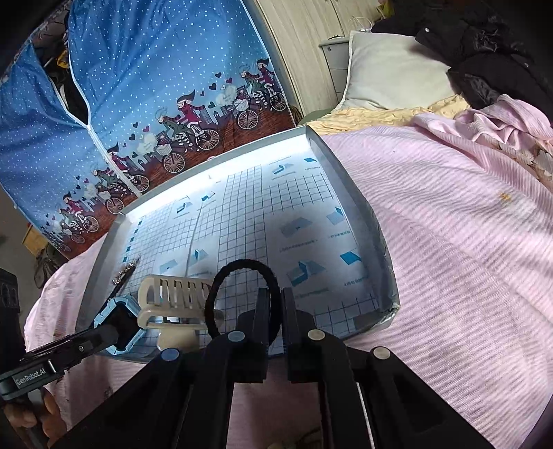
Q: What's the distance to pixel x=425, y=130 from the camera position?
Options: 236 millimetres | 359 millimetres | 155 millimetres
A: 236 millimetres
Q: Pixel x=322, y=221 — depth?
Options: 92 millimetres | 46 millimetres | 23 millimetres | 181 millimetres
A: 181 millimetres
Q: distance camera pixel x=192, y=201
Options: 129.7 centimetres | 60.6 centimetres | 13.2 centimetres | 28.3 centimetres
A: 28.3 centimetres
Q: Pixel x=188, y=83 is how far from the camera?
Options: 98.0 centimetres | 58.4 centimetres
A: 58.4 centimetres
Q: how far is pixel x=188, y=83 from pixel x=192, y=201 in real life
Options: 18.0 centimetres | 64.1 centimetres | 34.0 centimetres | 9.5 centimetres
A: 64.1 centimetres
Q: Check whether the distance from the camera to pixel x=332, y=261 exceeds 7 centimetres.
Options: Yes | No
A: Yes
